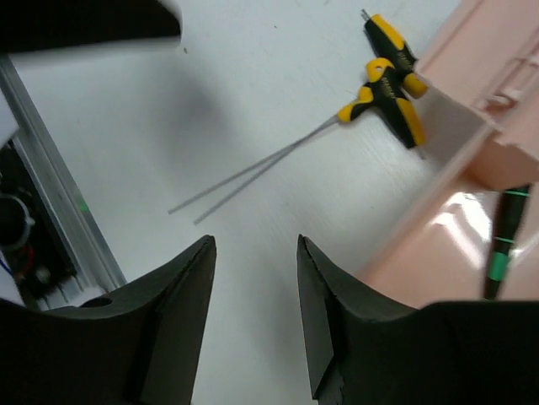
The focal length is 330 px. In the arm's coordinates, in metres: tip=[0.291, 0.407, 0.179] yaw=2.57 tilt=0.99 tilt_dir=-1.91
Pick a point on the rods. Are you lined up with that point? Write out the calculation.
Rods: pixel (232, 179)
Spot straight below the gripper: (321, 236)
Gap right in the image: about -0.088 m
Gap up in the image: about 0.055 m
Image right, in the arm's axes = (cos(yaw), sin(yaw)) = (cos(2.57), sin(2.57)) = (-0.841, 0.541)
Image up, in the arm's axes = (-sin(yaw), cos(yaw)) = (-0.541, -0.841)
Move = gap right * image right + gap up * image up = -0.088 * (-0.841, 0.541) + 0.055 * (-0.541, -0.841) = (0.044, -0.094) m
New position = tip + move = (0.291, 0.407) + (0.044, -0.094) = (0.335, 0.313) m
Distance to move = sqrt(0.044^2 + (-0.094)^2) = 0.104 m
Lined up (within 0.02 m)? 0.104 >= 0.02, so no
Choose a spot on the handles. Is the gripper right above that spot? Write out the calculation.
Handles: pixel (392, 76)
Spot straight below the gripper: (321, 236)
Gap right in the image: about 0.063 m
Gap up in the image: about 0.127 m
Image right, in the arm's axes = (cos(yaw), sin(yaw)) = (cos(2.57), sin(2.57)) = (-0.841, 0.541)
Image up, in the arm's axes = (-sin(yaw), cos(yaw)) = (-0.541, -0.841)
Move = gap right * image right + gap up * image up = 0.063 * (-0.841, 0.541) + 0.127 * (-0.541, -0.841) = (-0.122, -0.073) m
New position = tip + move = (0.291, 0.407) + (-0.122, -0.073) = (0.169, 0.334) m
Distance to move = sqrt((-0.122)^2 + (-0.073)^2) = 0.142 m
Lined up (within 0.02 m)? 0.142 >= 0.02, so no
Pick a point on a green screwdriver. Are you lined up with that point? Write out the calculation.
Green screwdriver: pixel (503, 245)
Spot straight below the gripper: (321, 236)
Gap right in the image: about 0.139 m
Gap up in the image: about -0.005 m
Image right, in the arm's axes = (cos(yaw), sin(yaw)) = (cos(2.57), sin(2.57)) = (-0.841, 0.541)
Image up, in the arm's axes = (-sin(yaw), cos(yaw)) = (-0.541, -0.841)
Move = gap right * image right + gap up * image up = 0.139 * (-0.841, 0.541) + (-0.005) * (-0.541, -0.841) = (-0.114, 0.079) m
New position = tip + move = (0.291, 0.407) + (-0.114, 0.079) = (0.177, 0.486) m
Distance to move = sqrt((-0.114)^2 + 0.079^2) = 0.139 m
Lined up (within 0.02 m)? 0.139 >= 0.02, so no
